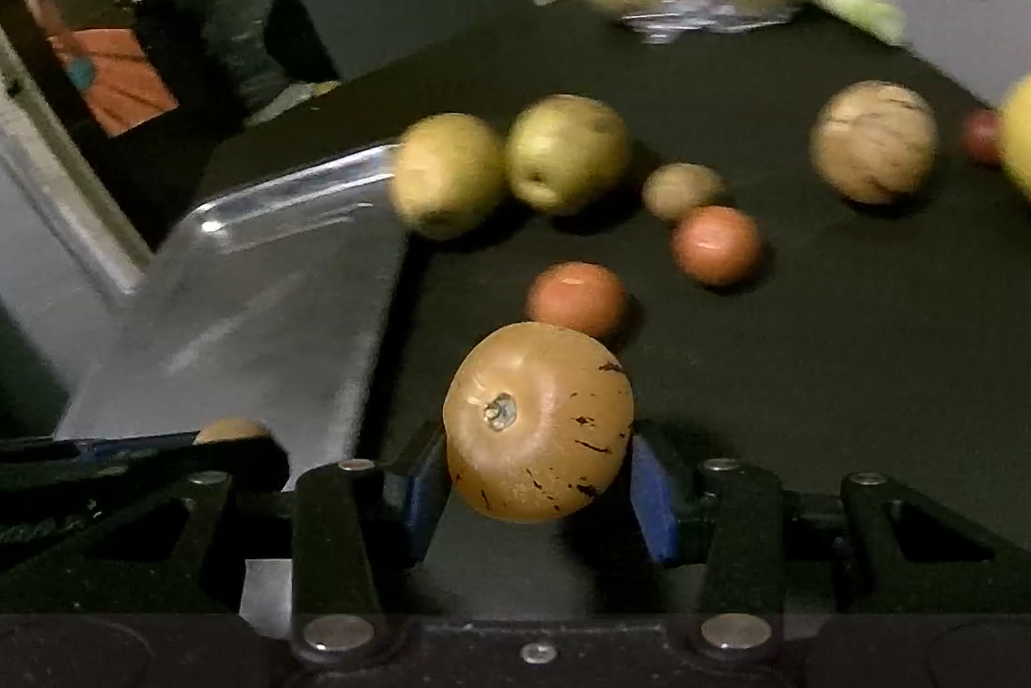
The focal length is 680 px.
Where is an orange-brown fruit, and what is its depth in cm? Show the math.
Pixel: (538, 422)
Edges: (513, 522), (559, 327)
Size in pixels = √((559 − 513)² + (522 − 327)²) = 200 px
Physical size ≈ 4.2 cm
Distance from the camera = focal length × physical size ÷ size in pixels = 680 × 4.2 ÷ 200 = 14.3 cm
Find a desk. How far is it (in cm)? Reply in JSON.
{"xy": [939, 375], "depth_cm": 19.4}
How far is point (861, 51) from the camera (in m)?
0.346
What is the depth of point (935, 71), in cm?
31.3
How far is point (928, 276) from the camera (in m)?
0.223
